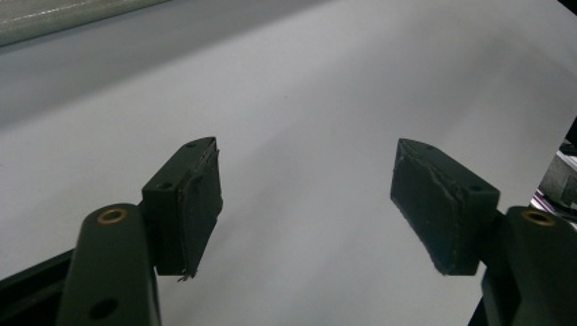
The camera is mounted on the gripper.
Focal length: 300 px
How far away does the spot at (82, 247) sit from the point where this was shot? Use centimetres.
About 6.2 centimetres

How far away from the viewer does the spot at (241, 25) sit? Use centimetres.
About 21.1 centimetres

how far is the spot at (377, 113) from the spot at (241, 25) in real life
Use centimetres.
About 11.7 centimetres

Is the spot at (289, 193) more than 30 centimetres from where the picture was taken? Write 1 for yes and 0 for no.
0

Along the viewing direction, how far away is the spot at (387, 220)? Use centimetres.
About 17.8 centimetres

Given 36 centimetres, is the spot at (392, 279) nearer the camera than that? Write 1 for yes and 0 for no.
1

